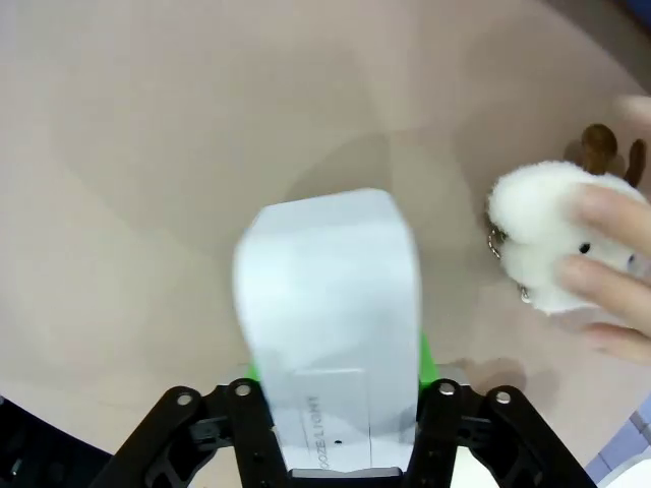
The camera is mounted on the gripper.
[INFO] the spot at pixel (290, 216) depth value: 10.4 cm
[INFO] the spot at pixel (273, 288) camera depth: 8.8 cm
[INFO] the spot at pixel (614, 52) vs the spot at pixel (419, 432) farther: the spot at pixel (614, 52)
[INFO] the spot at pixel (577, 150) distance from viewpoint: 15.1 cm
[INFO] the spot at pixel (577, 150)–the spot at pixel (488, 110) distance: 5.6 cm
